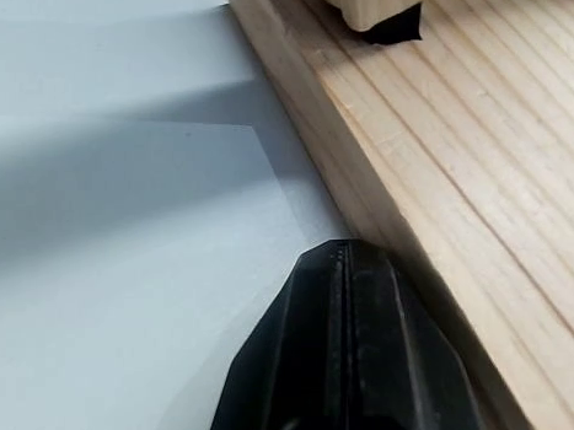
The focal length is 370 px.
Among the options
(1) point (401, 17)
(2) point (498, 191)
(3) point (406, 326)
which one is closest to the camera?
(3) point (406, 326)

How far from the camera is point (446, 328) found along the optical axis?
0.240 ft

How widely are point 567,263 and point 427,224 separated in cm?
3.1

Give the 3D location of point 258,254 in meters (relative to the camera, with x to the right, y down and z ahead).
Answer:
(-0.007, 0.011, 0.103)

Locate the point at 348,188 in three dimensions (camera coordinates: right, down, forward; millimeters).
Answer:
(17, -7, 99)

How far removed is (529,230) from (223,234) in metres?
0.076

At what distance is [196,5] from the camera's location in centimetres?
16.2

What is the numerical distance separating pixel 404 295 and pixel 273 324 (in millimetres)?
25

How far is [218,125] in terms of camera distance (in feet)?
0.417

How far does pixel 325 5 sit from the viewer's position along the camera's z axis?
115 millimetres

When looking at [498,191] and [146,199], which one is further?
[146,199]

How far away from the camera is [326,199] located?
0.113 m

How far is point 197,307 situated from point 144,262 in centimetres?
1.9

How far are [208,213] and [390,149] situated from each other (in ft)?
0.176

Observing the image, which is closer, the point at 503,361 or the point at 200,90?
the point at 503,361

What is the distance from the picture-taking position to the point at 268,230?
0.107 metres

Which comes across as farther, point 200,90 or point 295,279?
point 200,90

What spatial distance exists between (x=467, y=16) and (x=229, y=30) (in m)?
0.090

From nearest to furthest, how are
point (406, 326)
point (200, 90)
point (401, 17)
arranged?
1. point (406, 326)
2. point (401, 17)
3. point (200, 90)

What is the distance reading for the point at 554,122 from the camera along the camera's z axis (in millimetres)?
92

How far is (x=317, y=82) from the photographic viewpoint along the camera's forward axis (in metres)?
0.099

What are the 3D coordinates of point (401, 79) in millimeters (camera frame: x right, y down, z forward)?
(31, -37, 100)

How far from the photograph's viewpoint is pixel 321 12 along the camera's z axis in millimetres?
113
